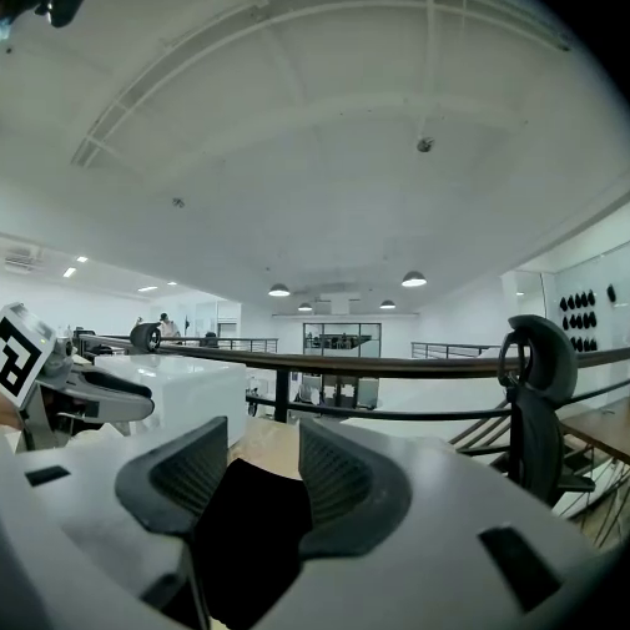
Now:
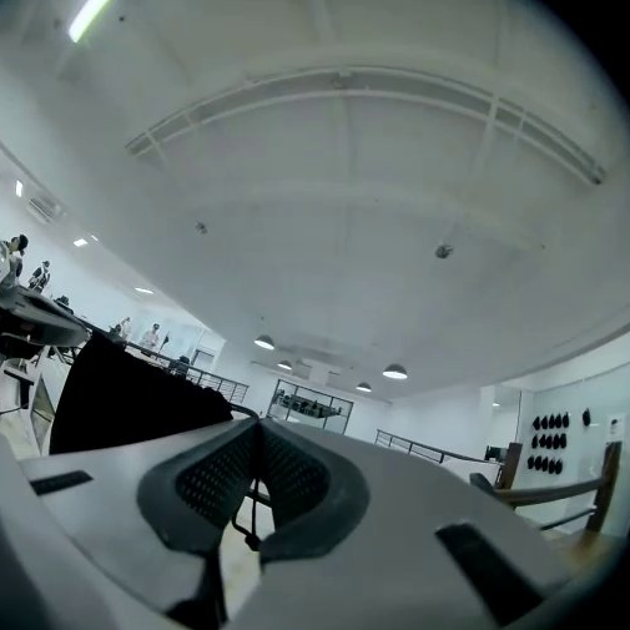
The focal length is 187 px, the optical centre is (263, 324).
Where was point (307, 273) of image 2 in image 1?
[297, 208]
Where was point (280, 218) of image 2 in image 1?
[250, 163]
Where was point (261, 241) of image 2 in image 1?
[240, 193]
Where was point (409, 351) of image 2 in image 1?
[421, 255]
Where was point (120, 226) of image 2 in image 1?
[101, 236]
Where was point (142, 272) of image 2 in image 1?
[140, 269]
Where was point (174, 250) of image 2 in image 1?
[160, 236]
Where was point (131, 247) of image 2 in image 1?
[120, 250]
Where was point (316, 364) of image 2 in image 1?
[334, 297]
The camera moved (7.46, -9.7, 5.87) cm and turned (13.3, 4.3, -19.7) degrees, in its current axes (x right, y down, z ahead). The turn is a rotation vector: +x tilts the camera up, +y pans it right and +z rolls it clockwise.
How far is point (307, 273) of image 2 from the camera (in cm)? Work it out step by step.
Same point in image 1: (297, 208)
Lens distortion: too large to triangulate
Estimated depth ≈ 339.0 cm
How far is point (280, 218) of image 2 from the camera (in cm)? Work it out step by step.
Same point in image 1: (250, 163)
Lens distortion: too large to triangulate
Estimated depth ≈ 261.3 cm
